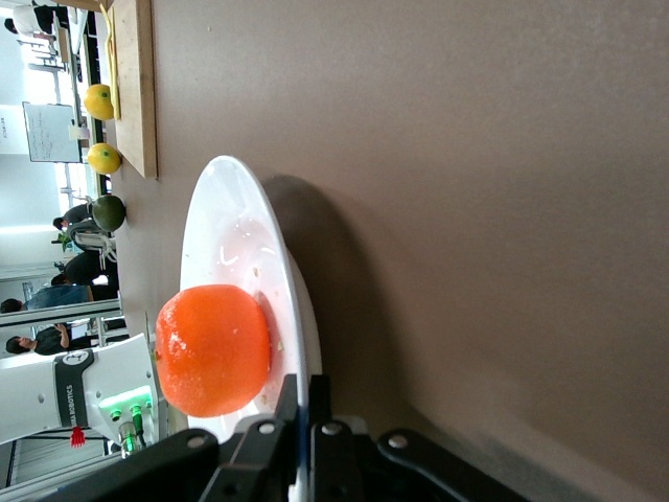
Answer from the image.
- between the plate at (235, 225) and the surface at (581, 118) which is further from camera
- The plate at (235, 225).
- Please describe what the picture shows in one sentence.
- In a sideways view, a black gripper reaches a white plate holding a shiny orange-red item on a brown table, with yellow and green round items, a white robot arm and several people in a bright room behind.
- What's the z-distance of the orange at (213, 349) from the camera?
- 8.1 inches.
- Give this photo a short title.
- Gripper at a Plate
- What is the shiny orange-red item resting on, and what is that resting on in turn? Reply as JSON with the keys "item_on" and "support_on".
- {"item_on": "white plate", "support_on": "brown table"}
- The surface at (486, 480) — depth?
- 3.7 inches.
- What's the camera depth reading for the surface at (431, 280)?
- 5.2 inches.
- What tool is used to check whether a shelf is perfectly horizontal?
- A spirit level
